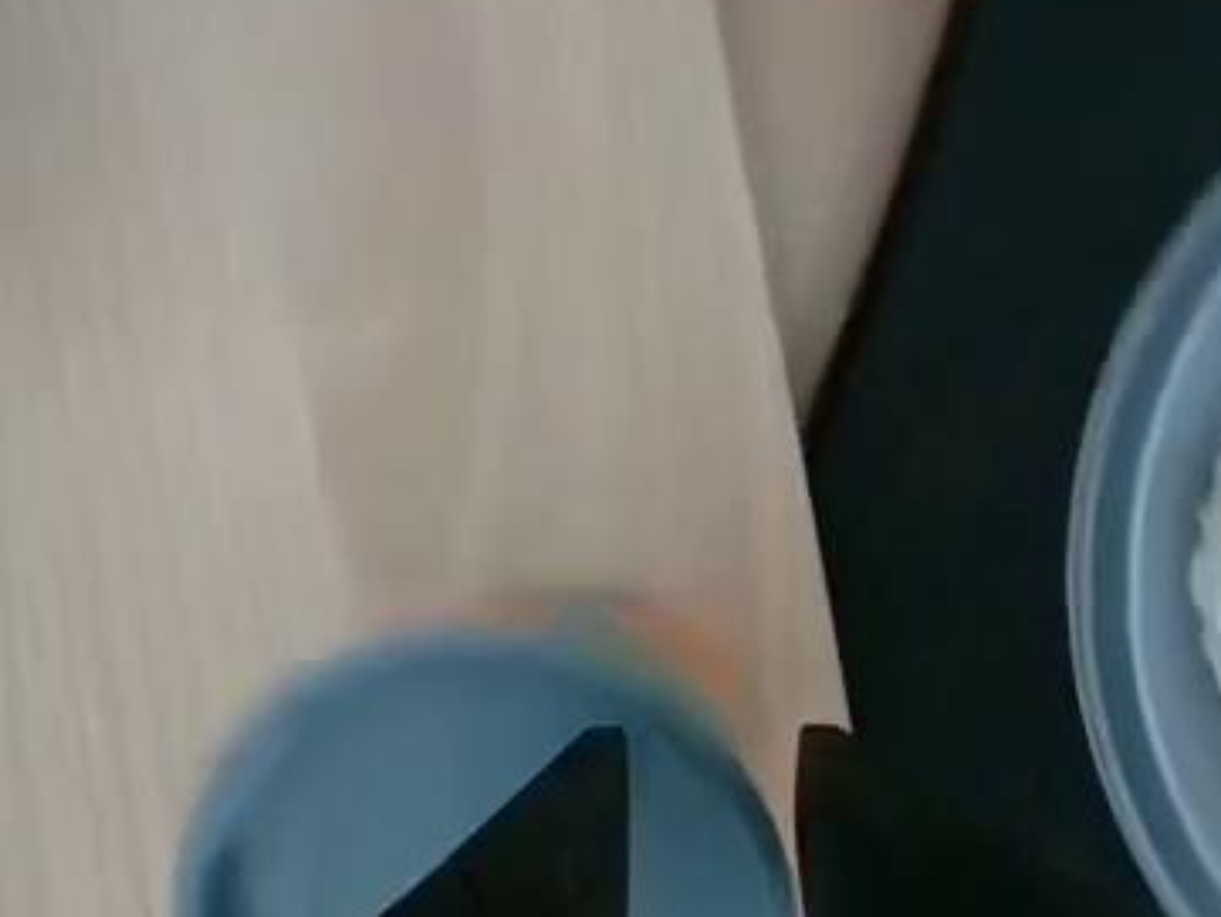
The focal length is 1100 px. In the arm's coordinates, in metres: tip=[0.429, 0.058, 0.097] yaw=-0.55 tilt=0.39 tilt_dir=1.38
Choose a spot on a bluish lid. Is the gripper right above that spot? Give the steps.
Bluish lid: pixel (387, 752)
Where the gripper would land: (727, 711)
Offset right in the picture ≈ -0.041 m
Offset up in the picture ≈ -0.003 m
Picture right, in the arm's axes = (cos(yaw), sin(yaw)) = (cos(-0.55), sin(-0.55)) = (0.853, -0.523)
Picture up, in the arm's axes = (-sin(yaw), cos(yaw)) = (0.523, 0.853)
Move = offset right × picture right + offset up × picture up = -0.041 × (0.853, -0.523) + (-0.003) × (0.523, 0.853) = (-0.037, 0.019) m
Goal = tip + move = (0.429, 0.058) + (-0.037, 0.019) = (0.392, 0.077) m
Distance to move = √((-0.037)² + 0.019²) = 0.042 m
Lined up (within 0.02 m)? 0.042 ≥ 0.02, so no
